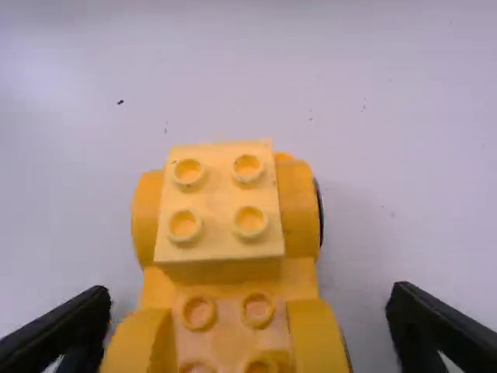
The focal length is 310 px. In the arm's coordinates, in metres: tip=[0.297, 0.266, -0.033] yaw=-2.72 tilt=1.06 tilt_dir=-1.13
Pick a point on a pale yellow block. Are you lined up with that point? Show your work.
Pale yellow block: pixel (220, 203)
Where the gripper would land if lowered straight down: (251, 301)
Gap right in the picture ≈ -0.006 m
Gap up in the picture ≈ 0.016 m
Picture right, in the arm's axes = (cos(yaw), sin(yaw)) = (cos(-2.72), sin(-2.72)) = (-0.912, -0.409)
Picture up, in the arm's axes = (-sin(yaw), cos(yaw)) = (0.409, -0.912)
Move = gap right · picture right + gap up · picture up = -0.006 · (-0.912, -0.409) + 0.016 · (0.409, -0.912) = (0.012, -0.012) m
New position = tip + move = (0.297, 0.266) + (0.012, -0.012) = (0.309, 0.254) m
Distance to move = √(0.012² + (-0.012)²) = 0.017 m
Lined up (within 0.02 m)? 0.017 < 0.02, so yes
